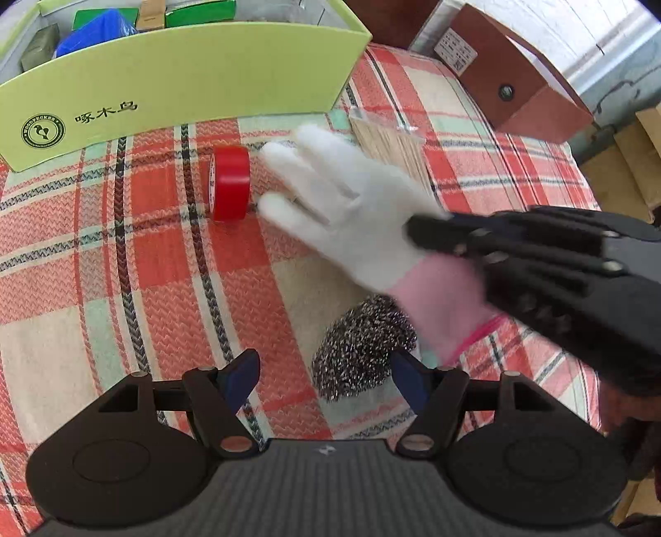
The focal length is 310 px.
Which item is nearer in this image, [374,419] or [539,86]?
[374,419]

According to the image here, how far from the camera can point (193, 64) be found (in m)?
0.139

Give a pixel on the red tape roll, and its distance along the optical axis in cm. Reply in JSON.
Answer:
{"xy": [229, 181], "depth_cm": 15.0}

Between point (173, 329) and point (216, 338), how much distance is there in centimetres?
2.6

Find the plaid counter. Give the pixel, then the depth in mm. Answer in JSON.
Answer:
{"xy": [144, 268], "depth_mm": 159}

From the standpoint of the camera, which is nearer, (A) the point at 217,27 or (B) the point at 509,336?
(A) the point at 217,27

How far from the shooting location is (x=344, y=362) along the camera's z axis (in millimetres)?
178

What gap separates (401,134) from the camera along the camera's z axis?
25.9 centimetres

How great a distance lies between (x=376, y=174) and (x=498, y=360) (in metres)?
0.190

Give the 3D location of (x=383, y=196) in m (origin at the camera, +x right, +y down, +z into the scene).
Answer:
(0.032, -0.046, 0.165)

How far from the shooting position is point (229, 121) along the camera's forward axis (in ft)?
0.670

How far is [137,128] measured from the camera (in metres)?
0.171

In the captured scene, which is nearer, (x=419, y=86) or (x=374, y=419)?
(x=374, y=419)

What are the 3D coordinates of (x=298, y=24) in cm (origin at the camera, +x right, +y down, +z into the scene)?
(-1.7, -15.1, 13.5)

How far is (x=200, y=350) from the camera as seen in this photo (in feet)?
0.523

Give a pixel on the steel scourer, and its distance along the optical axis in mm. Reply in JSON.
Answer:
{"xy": [359, 351], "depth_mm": 180}

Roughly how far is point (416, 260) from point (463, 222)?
0.108 feet

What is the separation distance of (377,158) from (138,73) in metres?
0.191

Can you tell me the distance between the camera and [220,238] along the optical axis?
0.594 feet

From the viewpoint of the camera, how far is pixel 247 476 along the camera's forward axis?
4.9cm
